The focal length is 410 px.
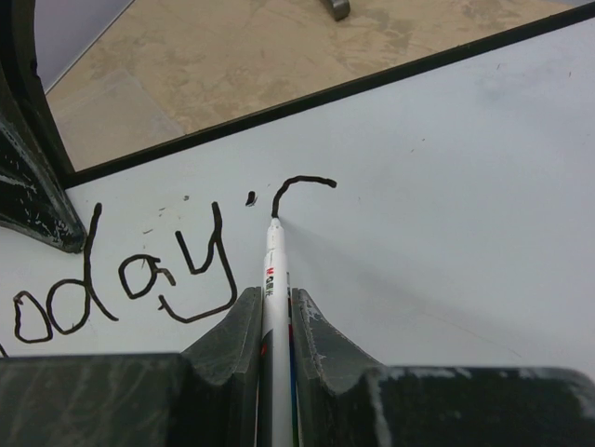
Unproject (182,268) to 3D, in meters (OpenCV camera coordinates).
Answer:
(-0.056, 0.022, 0.193)

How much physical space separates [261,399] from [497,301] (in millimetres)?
141

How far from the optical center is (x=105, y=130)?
524 millimetres

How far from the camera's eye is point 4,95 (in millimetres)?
153

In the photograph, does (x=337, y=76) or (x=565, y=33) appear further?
(x=337, y=76)

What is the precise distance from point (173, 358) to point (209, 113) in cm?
49.4

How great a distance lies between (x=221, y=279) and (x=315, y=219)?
5.5 centimetres

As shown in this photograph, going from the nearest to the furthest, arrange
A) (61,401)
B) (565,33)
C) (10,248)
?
(61,401), (565,33), (10,248)

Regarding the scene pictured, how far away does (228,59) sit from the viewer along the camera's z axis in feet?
1.738

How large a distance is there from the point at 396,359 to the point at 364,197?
0.086m

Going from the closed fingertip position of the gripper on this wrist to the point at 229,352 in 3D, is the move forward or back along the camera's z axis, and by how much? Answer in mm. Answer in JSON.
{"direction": "back", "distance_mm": 63}

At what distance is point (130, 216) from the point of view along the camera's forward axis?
185 mm

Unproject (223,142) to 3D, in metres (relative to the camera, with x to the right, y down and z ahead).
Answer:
(-0.032, -0.035, 0.174)

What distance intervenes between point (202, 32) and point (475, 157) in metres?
0.506

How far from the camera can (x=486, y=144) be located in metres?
0.171

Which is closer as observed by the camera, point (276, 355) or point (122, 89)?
point (276, 355)

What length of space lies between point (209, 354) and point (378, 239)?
11.9 centimetres

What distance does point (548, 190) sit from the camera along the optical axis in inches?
6.88

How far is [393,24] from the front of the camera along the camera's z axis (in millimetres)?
490

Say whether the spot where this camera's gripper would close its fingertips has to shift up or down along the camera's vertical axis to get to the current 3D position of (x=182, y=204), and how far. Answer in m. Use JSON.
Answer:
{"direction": "up", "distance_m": 0.037}

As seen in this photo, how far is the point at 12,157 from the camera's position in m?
0.163

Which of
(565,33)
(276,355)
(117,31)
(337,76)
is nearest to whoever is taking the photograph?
(276,355)

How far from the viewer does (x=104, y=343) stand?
20.8cm

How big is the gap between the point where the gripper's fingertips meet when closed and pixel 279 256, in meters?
0.017

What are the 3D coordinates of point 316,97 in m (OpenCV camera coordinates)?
(0.008, -0.052, 0.168)

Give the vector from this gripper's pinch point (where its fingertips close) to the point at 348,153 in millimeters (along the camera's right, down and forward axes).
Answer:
(29, -58, 27)

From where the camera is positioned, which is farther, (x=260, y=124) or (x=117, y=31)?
(x=117, y=31)
